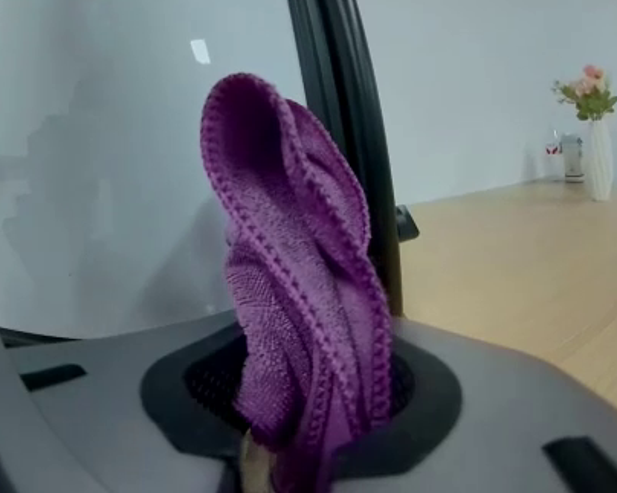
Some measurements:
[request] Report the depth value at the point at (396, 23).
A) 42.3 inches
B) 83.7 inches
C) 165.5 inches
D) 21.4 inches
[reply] D
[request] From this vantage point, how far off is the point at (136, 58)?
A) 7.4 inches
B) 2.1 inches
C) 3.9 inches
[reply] C
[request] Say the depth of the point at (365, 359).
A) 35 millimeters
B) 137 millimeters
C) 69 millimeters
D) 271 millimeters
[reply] C
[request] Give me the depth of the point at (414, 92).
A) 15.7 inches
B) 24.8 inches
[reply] B
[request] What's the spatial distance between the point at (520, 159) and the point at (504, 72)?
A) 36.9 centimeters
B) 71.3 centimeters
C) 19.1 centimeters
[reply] A
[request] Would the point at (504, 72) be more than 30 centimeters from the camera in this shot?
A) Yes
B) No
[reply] A
